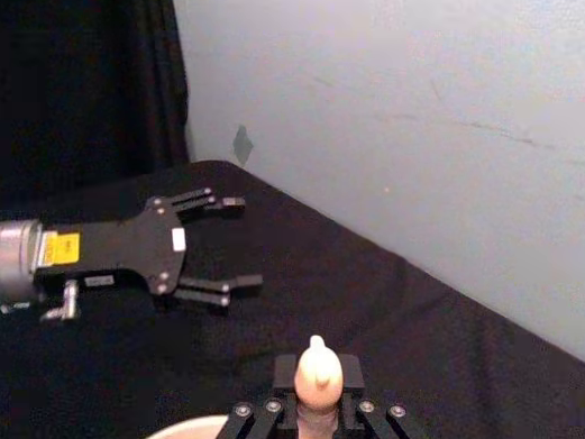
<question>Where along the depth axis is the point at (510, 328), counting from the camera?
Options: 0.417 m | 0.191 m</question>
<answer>0.417 m</answer>
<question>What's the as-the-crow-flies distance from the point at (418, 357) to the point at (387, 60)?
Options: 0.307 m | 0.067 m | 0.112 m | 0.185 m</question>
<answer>0.307 m</answer>
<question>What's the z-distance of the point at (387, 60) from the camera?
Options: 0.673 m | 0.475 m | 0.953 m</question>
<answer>0.475 m</answer>
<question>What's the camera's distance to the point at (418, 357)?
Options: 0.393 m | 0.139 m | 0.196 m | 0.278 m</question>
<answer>0.393 m</answer>
